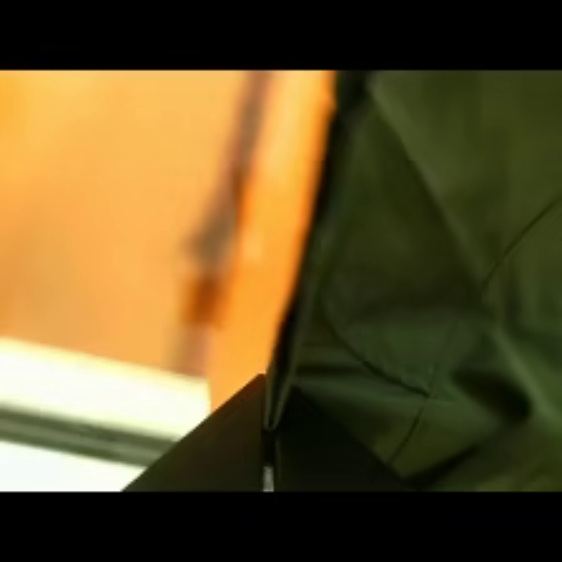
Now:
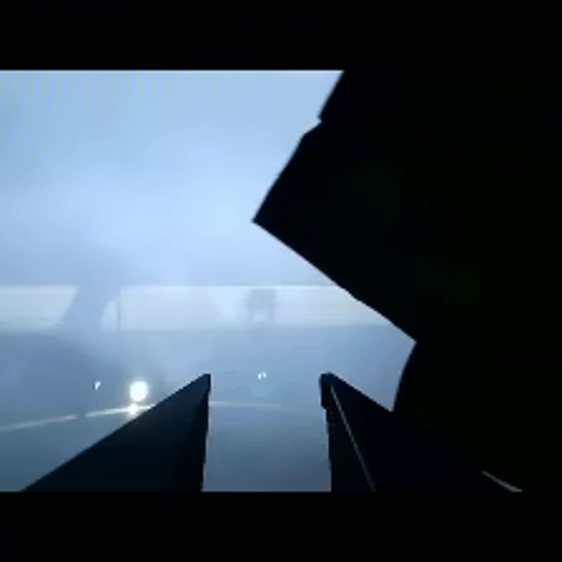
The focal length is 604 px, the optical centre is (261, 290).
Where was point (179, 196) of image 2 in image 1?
out of view
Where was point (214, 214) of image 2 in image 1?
out of view
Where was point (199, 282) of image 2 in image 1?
out of view
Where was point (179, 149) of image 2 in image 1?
out of view
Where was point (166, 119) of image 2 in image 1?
out of view
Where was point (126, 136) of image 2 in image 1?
out of view
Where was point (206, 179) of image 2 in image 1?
out of view
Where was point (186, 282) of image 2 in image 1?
out of view
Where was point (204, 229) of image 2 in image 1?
out of view
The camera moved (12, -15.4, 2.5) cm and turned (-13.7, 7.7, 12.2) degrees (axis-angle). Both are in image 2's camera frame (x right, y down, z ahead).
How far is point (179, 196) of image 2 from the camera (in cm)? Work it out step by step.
In image 1: out of view, so can't triangulate
Depth by eye: about 22.4 cm
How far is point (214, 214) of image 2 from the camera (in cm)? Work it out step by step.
In image 1: out of view, so can't triangulate
Depth by eye: about 22.8 cm
